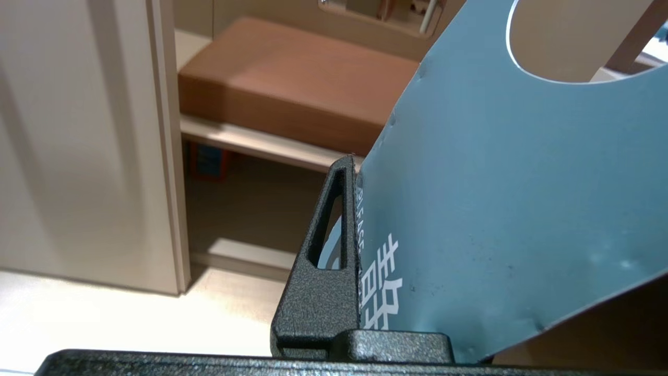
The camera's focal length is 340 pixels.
(1) How much distance lies between the spot at x=78, y=279 and the spot at x=44, y=102, point to point?
1) 1832 mm
2) 928 mm
3) 471 mm
4) 238 mm
Solution: 3)
(2) How much distance lies between the spot at x=66, y=240 and the spot at x=75, y=81, point to point?
1) 388 mm
2) 268 mm
Solution: 1)
(3) How much distance lies between the spot at x=227, y=173 and the spot at x=171, y=196, point to point?
1) 1873 mm
2) 908 mm
3) 441 mm
Solution: 3)
